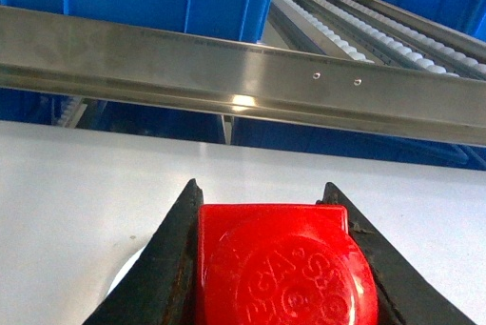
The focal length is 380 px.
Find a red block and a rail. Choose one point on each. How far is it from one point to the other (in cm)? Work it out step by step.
Red block: at (281, 271), depth ≈ 6.3 cm
Rail: at (202, 73), depth ≈ 46.0 cm
Offset in the image plane ≈ 7.7 cm
Depth offset = 46.0 − 6.3 = 39.7 cm
Straight-line distance = √(offset in the image plane² + depth offset²) = √(7.7² + 39.7²) = 40.4 cm
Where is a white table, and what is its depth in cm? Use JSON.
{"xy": [30, 203], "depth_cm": 42.3}
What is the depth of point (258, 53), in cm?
45.2
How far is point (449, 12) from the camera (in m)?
1.000
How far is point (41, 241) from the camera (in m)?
0.390
